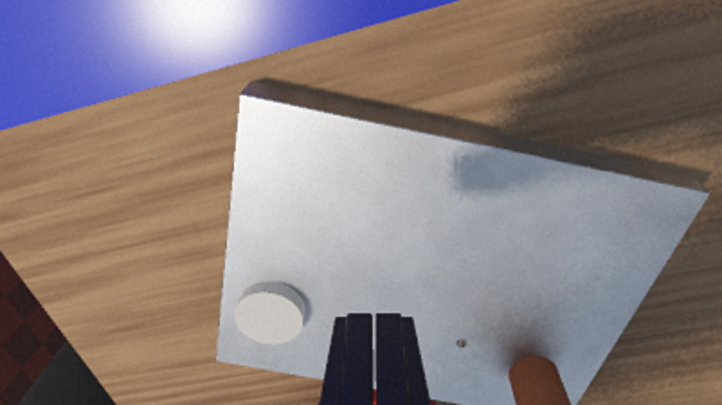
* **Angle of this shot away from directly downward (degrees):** 31
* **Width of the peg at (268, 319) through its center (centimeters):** 3
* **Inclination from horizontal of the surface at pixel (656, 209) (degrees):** 0
